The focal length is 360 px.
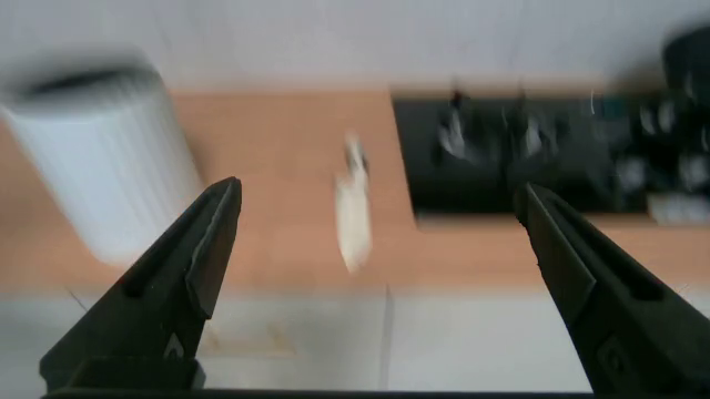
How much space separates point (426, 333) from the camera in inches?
22.66

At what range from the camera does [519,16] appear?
80.3 cm

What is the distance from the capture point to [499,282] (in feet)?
1.435

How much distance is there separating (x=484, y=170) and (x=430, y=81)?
38.0 cm

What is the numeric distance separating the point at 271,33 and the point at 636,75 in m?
0.905

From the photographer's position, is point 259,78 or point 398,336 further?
point 259,78

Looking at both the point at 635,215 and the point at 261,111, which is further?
the point at 261,111

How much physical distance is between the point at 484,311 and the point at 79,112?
54.4 centimetres

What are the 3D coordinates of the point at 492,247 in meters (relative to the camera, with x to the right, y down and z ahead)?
(0.183, 0.065, 0.474)

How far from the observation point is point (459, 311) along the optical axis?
529 mm

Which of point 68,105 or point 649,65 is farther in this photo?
point 649,65

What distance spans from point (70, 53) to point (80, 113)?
72.0 cm

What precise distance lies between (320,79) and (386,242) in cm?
55.6

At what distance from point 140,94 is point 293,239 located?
23.8 cm

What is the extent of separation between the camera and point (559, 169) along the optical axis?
23.71 inches

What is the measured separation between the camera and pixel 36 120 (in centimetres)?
32.7

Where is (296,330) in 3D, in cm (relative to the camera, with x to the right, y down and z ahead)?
(-8.6, 20.3, 55.4)

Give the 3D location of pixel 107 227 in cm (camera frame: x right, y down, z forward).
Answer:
(-28.3, 3.4, 41.5)

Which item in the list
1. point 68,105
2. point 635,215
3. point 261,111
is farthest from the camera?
point 261,111

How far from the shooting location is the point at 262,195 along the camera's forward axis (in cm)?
54.5

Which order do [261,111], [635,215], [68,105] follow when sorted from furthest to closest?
[261,111] → [635,215] → [68,105]

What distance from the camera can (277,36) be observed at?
32.53 inches

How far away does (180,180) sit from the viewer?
441mm
